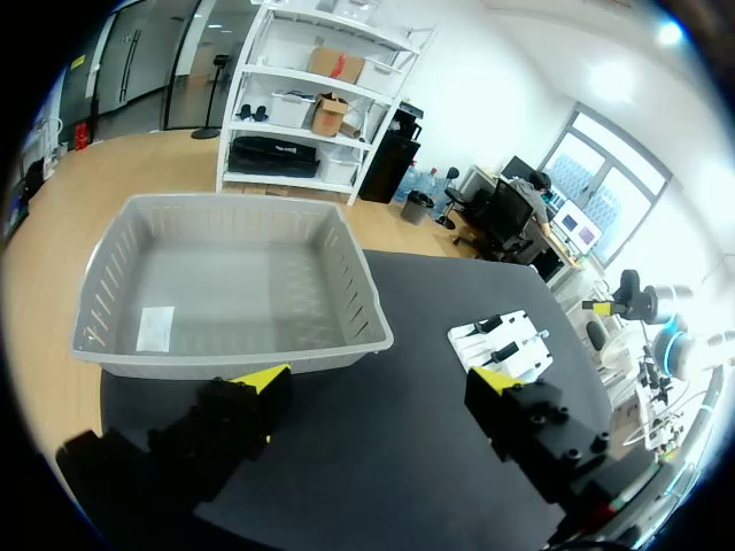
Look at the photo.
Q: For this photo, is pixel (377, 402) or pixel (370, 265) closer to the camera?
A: pixel (377, 402)
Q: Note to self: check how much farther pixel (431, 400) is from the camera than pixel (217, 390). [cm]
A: 21.6
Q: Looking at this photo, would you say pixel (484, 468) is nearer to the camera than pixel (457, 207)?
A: yep
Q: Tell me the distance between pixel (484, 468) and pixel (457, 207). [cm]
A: 300.9
